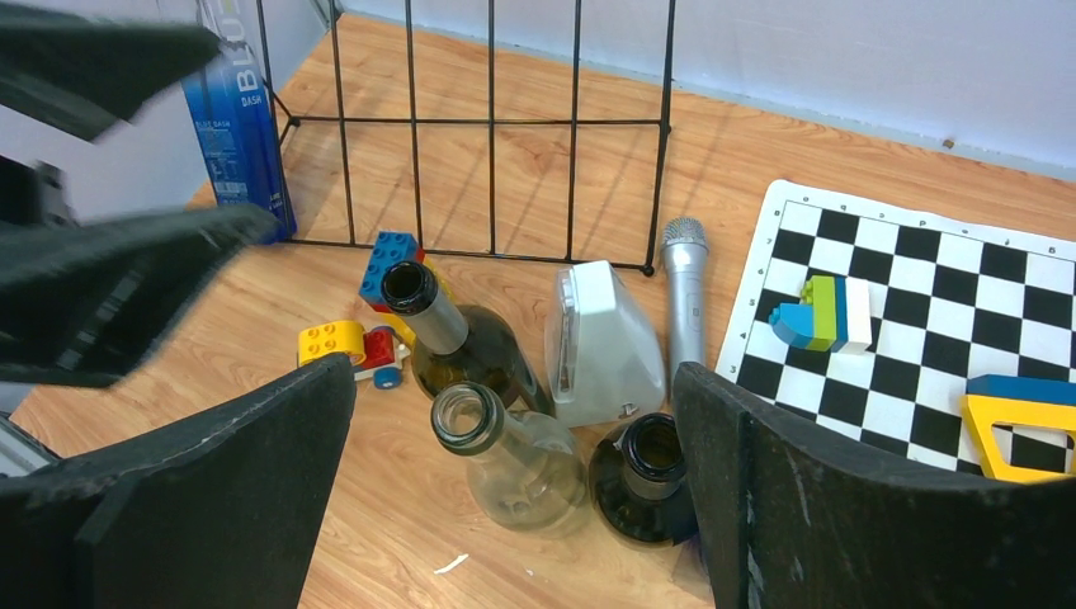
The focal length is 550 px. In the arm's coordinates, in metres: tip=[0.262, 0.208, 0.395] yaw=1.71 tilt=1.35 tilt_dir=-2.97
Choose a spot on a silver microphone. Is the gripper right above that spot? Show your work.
Silver microphone: pixel (685, 250)
Where the gripper would land: (583, 492)
Offset right in the image ≈ 0.103 m
Offset up in the image ≈ 0.234 m
Image right, in the arm's axes = (cos(yaw), sin(yaw)) = (cos(1.71), sin(1.71)) = (-0.139, 0.990)
Image up, in the arm's axes = (-sin(yaw), cos(yaw)) = (-0.990, -0.139)
Move = offset right * image right + offset up * image up = 0.103 * (-0.139, 0.990) + 0.234 * (-0.990, -0.139) = (-0.246, 0.069) m
New position = tip + move = (0.262, 0.208) + (-0.246, 0.069) = (0.016, 0.277) m
Distance to move = sqrt((-0.246)^2 + 0.069^2) = 0.255 m
Lined up (within 0.02 m)? 0.255 >= 0.02, so no
